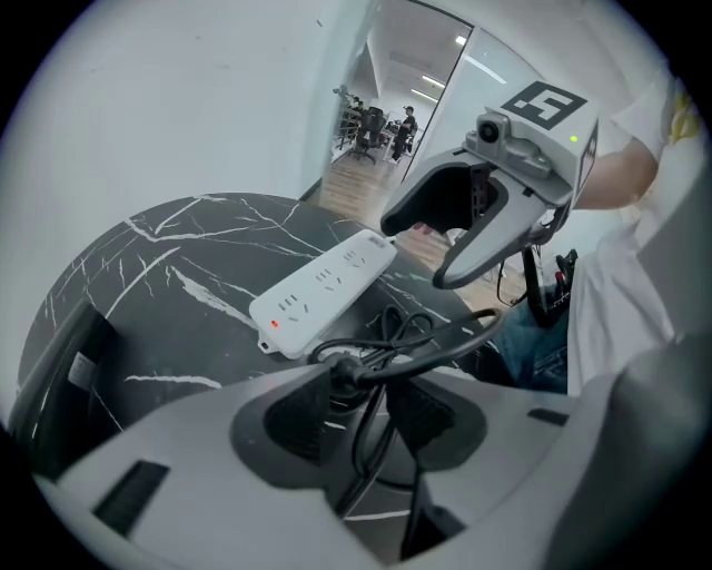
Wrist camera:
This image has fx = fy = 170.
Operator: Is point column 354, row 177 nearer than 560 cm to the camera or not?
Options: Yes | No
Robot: Yes
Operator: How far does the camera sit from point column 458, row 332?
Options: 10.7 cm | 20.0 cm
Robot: 20.0 cm
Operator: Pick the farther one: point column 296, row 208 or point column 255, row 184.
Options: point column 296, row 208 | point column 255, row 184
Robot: point column 255, row 184
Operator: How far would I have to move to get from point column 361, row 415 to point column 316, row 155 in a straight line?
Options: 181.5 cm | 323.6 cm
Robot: 181.5 cm
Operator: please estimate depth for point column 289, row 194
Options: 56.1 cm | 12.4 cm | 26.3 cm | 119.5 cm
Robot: 119.5 cm
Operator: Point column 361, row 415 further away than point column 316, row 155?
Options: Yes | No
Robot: No
